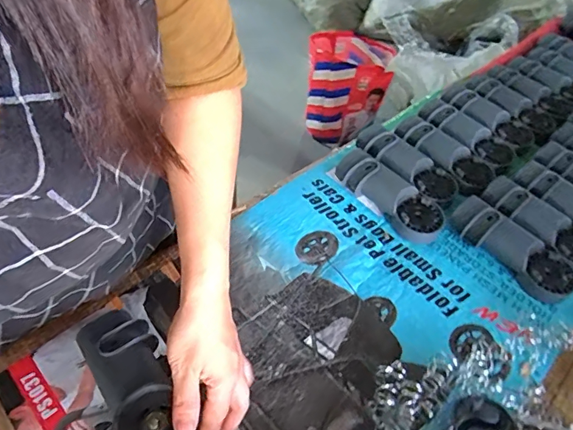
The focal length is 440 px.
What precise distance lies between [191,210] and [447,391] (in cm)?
31.3

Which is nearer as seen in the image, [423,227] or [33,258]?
[33,258]

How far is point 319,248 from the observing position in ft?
1.863

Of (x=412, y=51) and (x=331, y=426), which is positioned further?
(x=412, y=51)

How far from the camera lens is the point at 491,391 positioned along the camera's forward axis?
1.468 ft

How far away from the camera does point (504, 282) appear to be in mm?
554

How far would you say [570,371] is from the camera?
491 millimetres

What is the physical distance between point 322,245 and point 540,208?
30.1 cm

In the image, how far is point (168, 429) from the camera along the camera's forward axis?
377 millimetres

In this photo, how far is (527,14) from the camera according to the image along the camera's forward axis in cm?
149.1

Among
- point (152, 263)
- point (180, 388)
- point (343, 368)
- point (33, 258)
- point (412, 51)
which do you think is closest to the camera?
point (33, 258)

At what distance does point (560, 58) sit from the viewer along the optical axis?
864 millimetres

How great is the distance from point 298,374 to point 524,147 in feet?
1.710

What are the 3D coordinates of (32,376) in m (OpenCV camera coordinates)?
(-0.254, 0.161, 0.438)

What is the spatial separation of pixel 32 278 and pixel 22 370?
259 millimetres

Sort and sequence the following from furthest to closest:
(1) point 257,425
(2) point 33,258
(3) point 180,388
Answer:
1. (1) point 257,425
2. (3) point 180,388
3. (2) point 33,258

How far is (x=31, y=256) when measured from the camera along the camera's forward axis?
23.1 cm

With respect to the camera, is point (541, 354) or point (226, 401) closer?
point (226, 401)

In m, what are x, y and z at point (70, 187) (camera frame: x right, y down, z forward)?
(-0.090, -0.011, 0.184)

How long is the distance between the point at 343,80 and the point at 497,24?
0.533 m

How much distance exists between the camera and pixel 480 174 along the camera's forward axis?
651mm

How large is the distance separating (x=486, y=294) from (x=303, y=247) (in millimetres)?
234

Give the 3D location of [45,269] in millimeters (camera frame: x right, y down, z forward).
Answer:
(-136, 31, 249)
